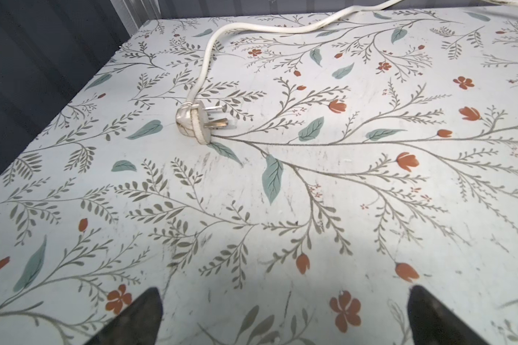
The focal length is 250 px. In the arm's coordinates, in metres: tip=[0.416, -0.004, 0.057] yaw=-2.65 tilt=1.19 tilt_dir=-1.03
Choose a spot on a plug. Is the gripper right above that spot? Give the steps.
Plug: pixel (194, 125)
Spot straight below the gripper: (291, 325)
Error right in the image: about -0.067 m
Error up in the image: about 0.116 m
Image right, in the arm's axes = (cos(yaw), sin(yaw)) = (cos(-2.65), sin(-2.65)) = (-0.882, -0.472)
Image up, in the arm's axes = (-sin(yaw), cos(yaw)) = (0.472, -0.882)
Move = error right * image right + error up * image up = -0.067 * (-0.882, -0.472) + 0.116 * (0.472, -0.882) = (0.114, -0.071) m
Goal = tip + move = (0.416, -0.004) + (0.114, -0.071) = (0.530, -0.075) m
Length of the move = sqrt(0.114^2 + (-0.071)^2) = 0.134 m
Lined up (within 0.02 m)? 0.134 >= 0.02, so no
